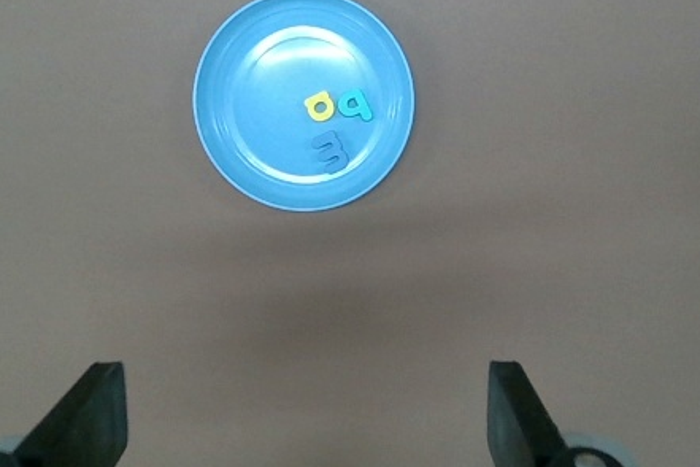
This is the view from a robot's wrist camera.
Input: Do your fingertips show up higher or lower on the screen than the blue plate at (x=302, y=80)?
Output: lower
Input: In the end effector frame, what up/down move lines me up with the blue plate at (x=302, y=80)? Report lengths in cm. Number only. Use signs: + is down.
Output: -8.5
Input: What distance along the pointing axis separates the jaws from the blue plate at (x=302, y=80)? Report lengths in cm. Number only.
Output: 40.8
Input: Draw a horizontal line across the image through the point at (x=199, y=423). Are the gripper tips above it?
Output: yes
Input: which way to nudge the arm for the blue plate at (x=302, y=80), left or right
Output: left
